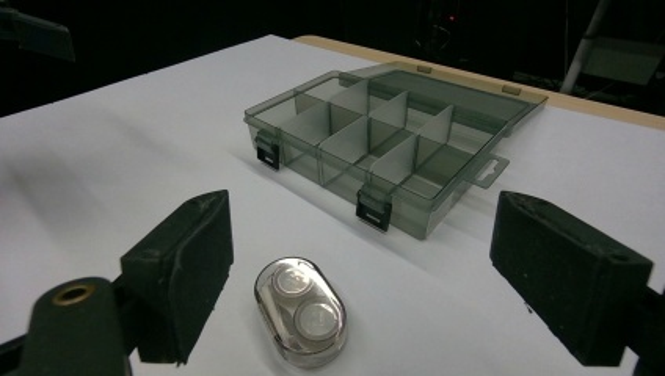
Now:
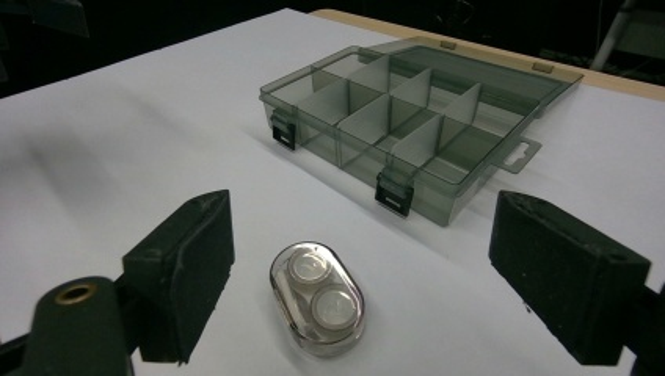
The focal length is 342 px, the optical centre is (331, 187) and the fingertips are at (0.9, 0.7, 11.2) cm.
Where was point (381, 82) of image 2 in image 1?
[361, 104]
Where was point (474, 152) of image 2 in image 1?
[448, 169]
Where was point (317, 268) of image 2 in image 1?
[300, 282]
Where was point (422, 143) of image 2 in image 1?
[400, 161]
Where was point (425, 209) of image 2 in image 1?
[403, 223]
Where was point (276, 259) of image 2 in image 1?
[261, 274]
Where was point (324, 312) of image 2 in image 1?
[307, 324]
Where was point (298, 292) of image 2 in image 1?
[282, 305]
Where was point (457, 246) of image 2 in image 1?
[434, 258]
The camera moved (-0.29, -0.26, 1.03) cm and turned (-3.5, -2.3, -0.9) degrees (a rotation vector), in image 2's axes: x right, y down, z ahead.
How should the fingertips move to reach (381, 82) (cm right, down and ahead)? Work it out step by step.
Match in image 1: (361, 104)
Lens distortion: small
Corrected for the turn = (361, 104) rotated by (3.5, 2.3, 0.9) degrees = (377, 82)
Disparity in x = 377 - 381 = -4 px, too small to triangulate
Depth by eye ≈ 35.0 cm
Right of the camera = (x - centre x) × depth / focal length = (381 - 331) × 35.0 / 342 = 5.1 cm
Down from the camera = (y - centre y) × depth / focal length = (82 - 187) × 35.0 / 342 = -10.7 cm
From the fingertips = (right, down, depth) - fingertips = (5.1, -10.7, 35.0) - (0.9, 0.7, 11.2) = (4.2, -11.4, 23.8) cm
Between the fingers? no
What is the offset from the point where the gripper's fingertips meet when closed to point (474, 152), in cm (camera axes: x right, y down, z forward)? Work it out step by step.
Match in image 1: (448, 169)
Lens distortion: small
Corrected for the turn = (448, 169) rotated by (3.5, 2.3, 0.9) degrees = (465, 150)
Disparity in x = 465 - 474 = -9 px, too small to triangulate
Depth by eye ≈ 25.4 cm
Right of the camera = (x - centre x) × depth / focal length = (474 - 331) × 25.4 / 342 = 10.6 cm
Down from the camera = (y - centre y) × depth / focal length = (152 - 187) × 25.4 / 342 = -2.6 cm
From the fingertips = (right, down, depth) - fingertips = (10.6, -2.6, 25.4) - (0.9, 0.7, 11.2) = (9.7, -3.3, 14.2) cm
Between the fingers? no
